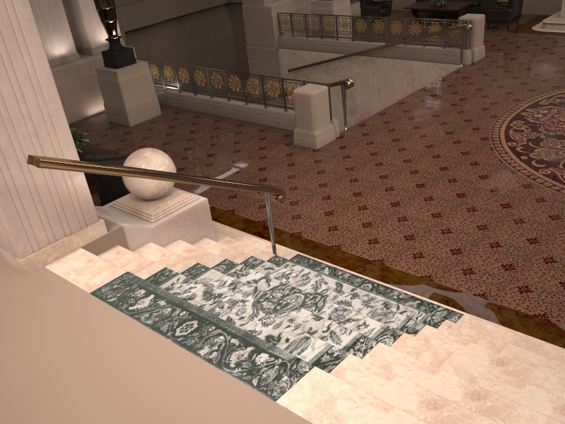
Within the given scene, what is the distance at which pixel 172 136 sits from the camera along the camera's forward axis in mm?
9885

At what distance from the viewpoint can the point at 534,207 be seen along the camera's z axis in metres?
6.46

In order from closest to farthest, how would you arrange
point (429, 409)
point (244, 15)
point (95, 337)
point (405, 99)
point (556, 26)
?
point (429, 409) → point (95, 337) → point (405, 99) → point (556, 26) → point (244, 15)

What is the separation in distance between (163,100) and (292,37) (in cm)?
429

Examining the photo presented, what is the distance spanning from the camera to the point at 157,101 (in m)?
10.9

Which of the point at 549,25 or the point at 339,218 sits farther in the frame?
the point at 549,25

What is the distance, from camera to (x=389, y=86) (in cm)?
1299

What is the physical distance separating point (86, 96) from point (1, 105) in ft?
24.7

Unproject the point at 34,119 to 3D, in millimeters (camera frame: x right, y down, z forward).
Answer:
(-1774, -657, 4310)

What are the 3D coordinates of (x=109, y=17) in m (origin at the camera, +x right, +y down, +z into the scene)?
(-2.86, -3.21, 10.11)

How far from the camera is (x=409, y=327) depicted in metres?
4.21

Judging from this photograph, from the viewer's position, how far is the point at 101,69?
34.4 feet

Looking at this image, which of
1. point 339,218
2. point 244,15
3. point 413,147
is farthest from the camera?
point 244,15

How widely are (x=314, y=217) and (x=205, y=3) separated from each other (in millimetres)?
16427

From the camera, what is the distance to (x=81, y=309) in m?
3.99

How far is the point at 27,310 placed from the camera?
4048mm

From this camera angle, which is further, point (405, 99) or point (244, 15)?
point (244, 15)

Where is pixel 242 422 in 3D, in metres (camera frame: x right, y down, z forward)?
(-0.21, 1.07, 2.91)

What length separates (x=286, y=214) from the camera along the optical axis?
6.98 metres

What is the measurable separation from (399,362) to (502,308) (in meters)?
1.87

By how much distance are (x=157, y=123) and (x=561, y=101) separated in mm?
6670

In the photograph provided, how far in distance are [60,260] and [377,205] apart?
12.1ft

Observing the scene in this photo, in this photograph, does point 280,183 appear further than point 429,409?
Yes
